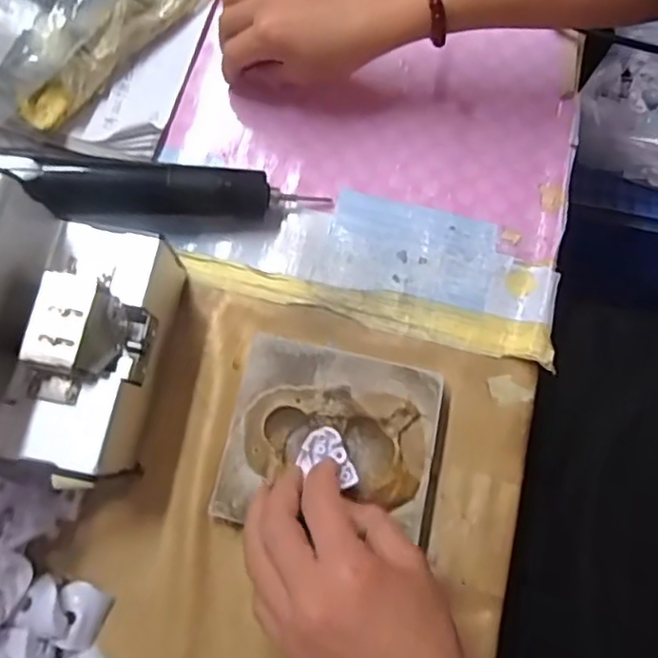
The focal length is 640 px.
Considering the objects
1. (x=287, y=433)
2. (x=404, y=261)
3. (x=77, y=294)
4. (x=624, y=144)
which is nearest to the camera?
(x=77, y=294)

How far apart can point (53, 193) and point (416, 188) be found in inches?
9.10

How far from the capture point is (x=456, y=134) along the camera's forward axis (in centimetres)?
43.9

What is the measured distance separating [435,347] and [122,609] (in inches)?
9.15

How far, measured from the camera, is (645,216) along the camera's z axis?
32.89 inches

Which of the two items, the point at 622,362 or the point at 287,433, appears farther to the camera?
the point at 622,362

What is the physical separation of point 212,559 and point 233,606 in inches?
1.08

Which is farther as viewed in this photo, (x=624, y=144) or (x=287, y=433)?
(x=624, y=144)

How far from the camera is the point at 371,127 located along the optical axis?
43.4cm

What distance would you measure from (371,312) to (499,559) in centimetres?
15.8

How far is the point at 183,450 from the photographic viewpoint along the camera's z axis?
408 mm

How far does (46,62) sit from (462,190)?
0.288m

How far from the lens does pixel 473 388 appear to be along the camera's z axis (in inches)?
16.29

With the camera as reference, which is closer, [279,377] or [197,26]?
[279,377]

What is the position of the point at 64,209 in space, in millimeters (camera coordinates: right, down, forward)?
(-159, -74, 380)

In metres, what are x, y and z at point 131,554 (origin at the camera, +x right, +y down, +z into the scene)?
(-0.113, 0.125, 0.396)

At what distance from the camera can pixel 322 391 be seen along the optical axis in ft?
1.257

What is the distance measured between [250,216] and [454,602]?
10.13 inches

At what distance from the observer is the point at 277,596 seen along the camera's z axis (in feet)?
1.040

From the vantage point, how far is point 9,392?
0.330 metres

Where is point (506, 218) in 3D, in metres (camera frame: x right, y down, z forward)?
(0.119, -0.076, 0.426)

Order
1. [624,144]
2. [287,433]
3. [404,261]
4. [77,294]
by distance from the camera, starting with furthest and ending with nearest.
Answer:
1. [624,144]
2. [404,261]
3. [287,433]
4. [77,294]

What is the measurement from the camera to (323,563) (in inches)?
12.01
